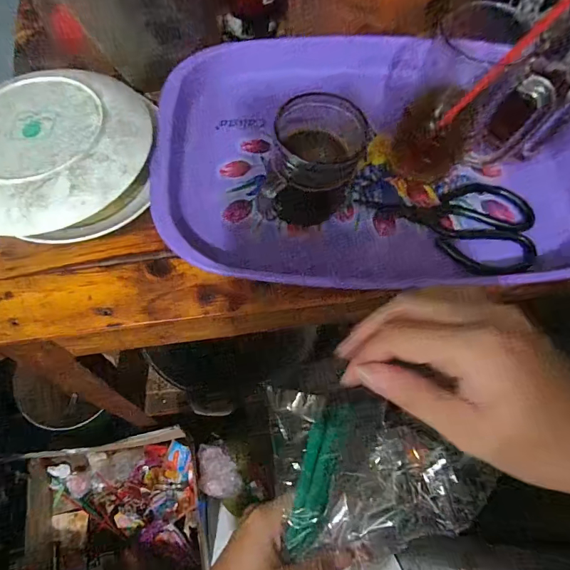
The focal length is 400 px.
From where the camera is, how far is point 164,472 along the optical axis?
1002mm

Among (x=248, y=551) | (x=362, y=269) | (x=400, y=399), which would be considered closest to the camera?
(x=400, y=399)

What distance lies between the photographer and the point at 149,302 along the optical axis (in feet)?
1.126

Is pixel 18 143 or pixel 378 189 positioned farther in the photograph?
pixel 378 189

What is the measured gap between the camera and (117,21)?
1.312 feet

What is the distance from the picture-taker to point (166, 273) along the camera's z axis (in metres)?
0.355

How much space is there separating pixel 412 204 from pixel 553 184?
133 millimetres

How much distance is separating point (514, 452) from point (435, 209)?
11.07 inches

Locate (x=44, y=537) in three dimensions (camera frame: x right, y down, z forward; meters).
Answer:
(-0.627, 0.659, 0.904)

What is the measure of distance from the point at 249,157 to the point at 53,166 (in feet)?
0.627

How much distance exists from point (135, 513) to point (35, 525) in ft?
0.844

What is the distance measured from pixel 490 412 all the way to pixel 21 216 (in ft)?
1.100

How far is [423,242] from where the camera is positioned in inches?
15.96

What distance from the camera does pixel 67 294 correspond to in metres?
0.329

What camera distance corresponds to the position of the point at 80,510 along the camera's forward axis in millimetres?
986

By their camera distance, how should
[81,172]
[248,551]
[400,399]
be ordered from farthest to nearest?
[81,172]
[248,551]
[400,399]

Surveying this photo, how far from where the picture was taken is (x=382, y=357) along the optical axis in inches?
8.18

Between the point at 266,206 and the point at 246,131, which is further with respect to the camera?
the point at 246,131

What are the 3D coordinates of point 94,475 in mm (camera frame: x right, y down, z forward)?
(-520, 519, 975)

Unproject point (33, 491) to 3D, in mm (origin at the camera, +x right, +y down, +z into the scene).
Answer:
(-653, 536, 905)

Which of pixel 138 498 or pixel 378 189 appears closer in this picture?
pixel 378 189

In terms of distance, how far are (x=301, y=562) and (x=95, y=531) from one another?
962 millimetres

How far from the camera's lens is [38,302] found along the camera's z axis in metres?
0.323
